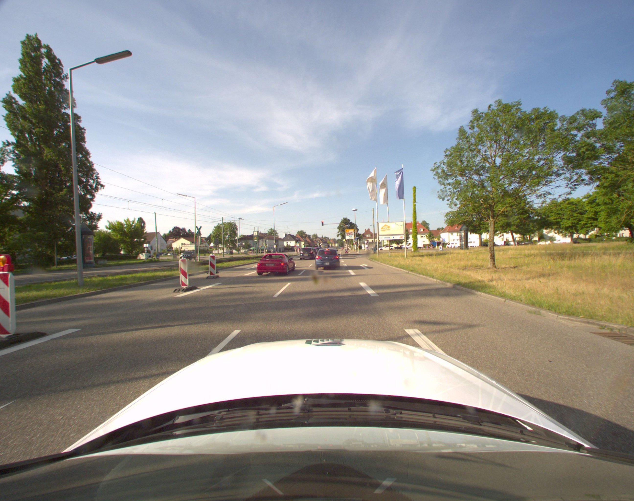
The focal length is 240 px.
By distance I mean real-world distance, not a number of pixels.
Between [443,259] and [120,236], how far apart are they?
70463 mm

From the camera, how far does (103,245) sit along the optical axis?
51.8 meters

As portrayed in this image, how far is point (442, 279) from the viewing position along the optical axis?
10386mm

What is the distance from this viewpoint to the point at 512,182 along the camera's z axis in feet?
45.6

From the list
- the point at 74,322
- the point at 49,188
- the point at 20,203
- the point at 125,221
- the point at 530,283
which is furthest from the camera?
the point at 125,221

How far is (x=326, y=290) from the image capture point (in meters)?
8.39

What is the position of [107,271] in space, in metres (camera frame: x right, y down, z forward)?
(-19.41, 2.03, 21.51)

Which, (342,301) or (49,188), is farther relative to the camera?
(49,188)

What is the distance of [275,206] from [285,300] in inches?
1334

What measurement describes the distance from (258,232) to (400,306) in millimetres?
49872

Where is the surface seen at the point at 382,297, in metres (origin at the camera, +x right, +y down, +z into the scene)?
(1.82, 1.44, 7.11)

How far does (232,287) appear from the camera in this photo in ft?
30.4

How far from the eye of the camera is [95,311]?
5984 millimetres

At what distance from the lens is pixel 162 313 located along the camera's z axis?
5704 mm

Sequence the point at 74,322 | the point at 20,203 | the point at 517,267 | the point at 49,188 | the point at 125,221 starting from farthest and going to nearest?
1. the point at 125,221
2. the point at 49,188
3. the point at 20,203
4. the point at 517,267
5. the point at 74,322

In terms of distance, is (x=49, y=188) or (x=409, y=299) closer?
(x=409, y=299)

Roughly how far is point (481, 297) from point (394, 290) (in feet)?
8.35

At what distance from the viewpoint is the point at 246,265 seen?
22.2 meters

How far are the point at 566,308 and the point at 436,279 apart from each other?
210 inches

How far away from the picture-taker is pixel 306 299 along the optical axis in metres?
7.05

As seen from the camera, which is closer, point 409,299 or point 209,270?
point 409,299

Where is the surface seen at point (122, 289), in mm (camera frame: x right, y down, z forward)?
(-7753, 1554, 9252)

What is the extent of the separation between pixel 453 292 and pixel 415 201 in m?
37.7
